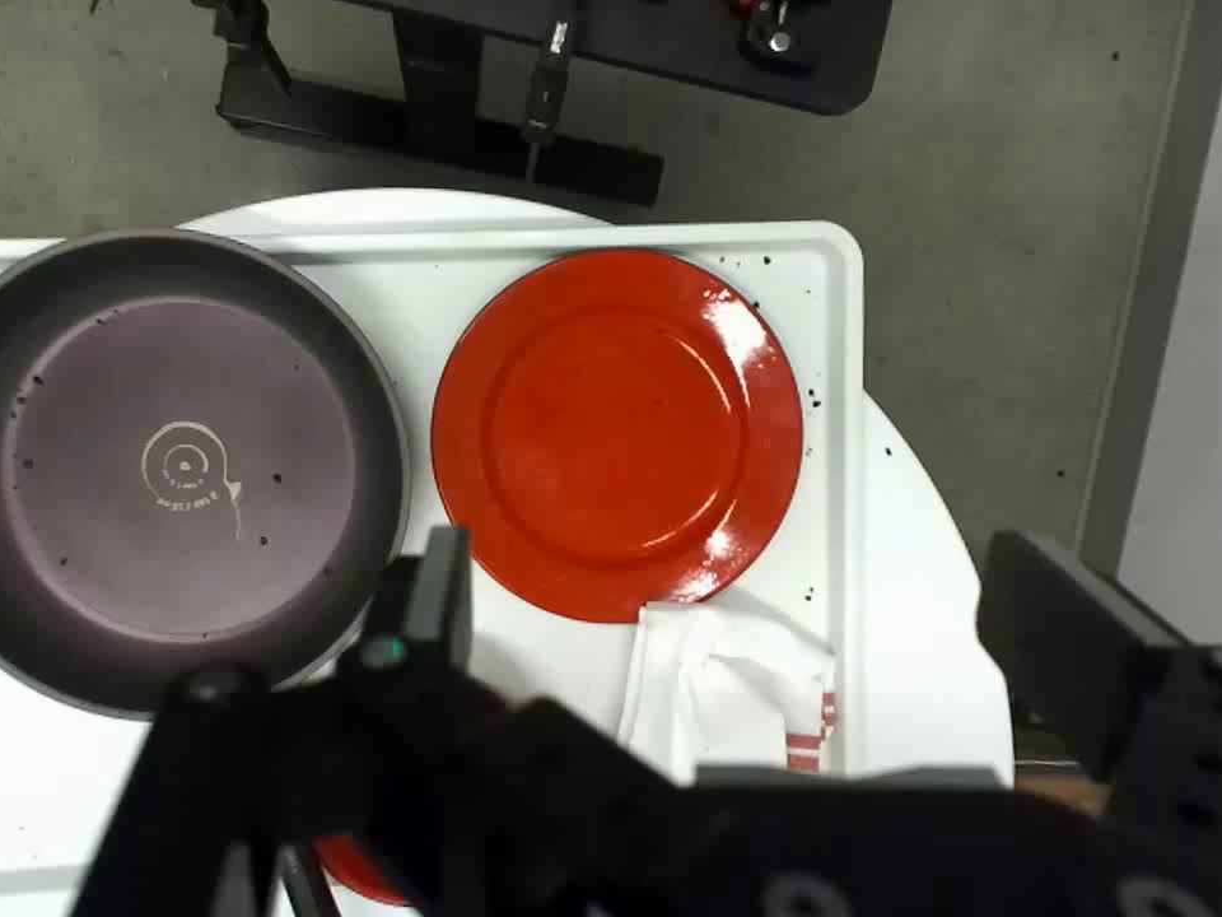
From the look of it, the red plate at pixel (619,434) is 0.649 metres from the camera.
The red plate at pixel (619,434) is roughly 0.254 metres across.
Looking through the camera, the tray at pixel (844,510) is about 0.667 metres away.
